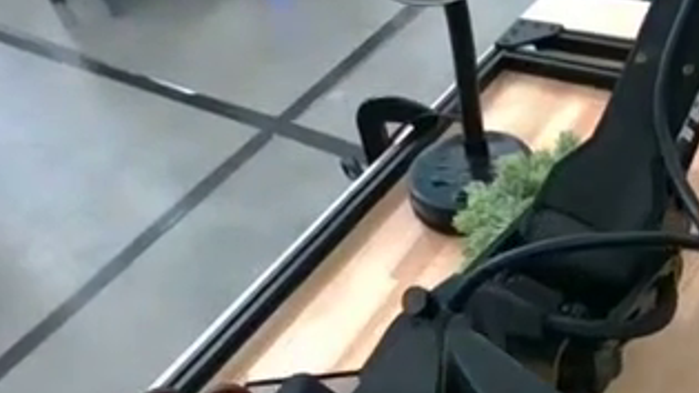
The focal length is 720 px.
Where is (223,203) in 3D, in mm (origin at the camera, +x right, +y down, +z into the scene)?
(-386, 24, 2244)

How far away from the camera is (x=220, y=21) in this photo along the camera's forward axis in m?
3.20

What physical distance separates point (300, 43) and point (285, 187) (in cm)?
88.3

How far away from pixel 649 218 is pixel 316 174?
6.313 feet

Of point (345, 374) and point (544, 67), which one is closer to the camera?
point (345, 374)

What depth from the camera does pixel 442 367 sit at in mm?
88

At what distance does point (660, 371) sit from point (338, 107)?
2.04 m

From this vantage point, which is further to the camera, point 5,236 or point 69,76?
point 69,76

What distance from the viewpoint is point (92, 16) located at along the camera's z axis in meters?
3.57

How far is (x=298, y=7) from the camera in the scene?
3117 mm

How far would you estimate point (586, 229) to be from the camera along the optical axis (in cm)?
33.4

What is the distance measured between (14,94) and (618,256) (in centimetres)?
326.5

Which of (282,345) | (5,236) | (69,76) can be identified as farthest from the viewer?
(69,76)

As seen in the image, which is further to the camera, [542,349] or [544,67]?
[544,67]

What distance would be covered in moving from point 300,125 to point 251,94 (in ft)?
1.09

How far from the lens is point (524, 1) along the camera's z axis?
8.933 feet

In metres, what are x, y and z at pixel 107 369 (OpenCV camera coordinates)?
(-0.613, 0.442, 1.832)

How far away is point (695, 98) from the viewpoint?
1.147 ft

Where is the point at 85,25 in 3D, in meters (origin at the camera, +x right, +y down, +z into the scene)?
(-1.247, -0.805, 3.523)

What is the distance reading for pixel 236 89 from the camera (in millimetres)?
2747

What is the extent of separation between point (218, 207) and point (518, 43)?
4.973 feet

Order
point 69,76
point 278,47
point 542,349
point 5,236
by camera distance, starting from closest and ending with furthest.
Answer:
point 542,349 → point 5,236 → point 278,47 → point 69,76

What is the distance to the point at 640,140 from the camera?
343 millimetres
